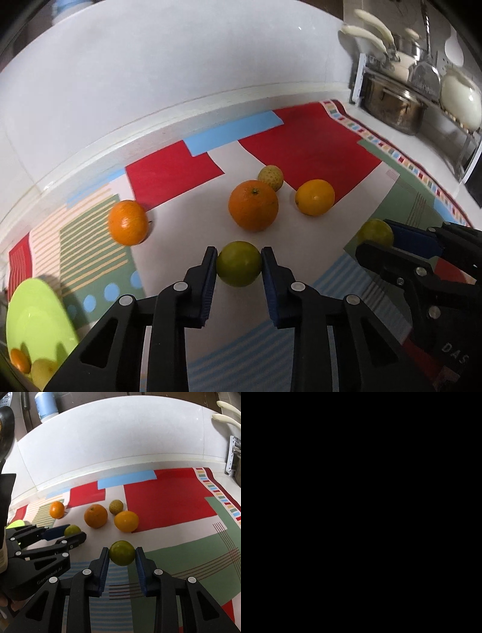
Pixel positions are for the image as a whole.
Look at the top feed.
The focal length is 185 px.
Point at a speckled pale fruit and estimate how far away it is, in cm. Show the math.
Pixel: (270, 177)
Edges: (261, 169), (283, 184)
Size in the image = sqrt((283 - 261)^2 + (184 - 169)^2) = 27 px
Real size: about 2.5 cm
Distance = focal length * real size / size in the image = 185 * 2.5 / 27 = 17.1 cm
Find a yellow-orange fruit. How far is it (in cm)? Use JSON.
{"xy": [315, 197], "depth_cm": 14.8}
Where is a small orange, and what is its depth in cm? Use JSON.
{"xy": [128, 222], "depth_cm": 13.1}
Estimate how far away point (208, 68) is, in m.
0.202
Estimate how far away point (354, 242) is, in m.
0.144
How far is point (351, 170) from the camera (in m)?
0.207
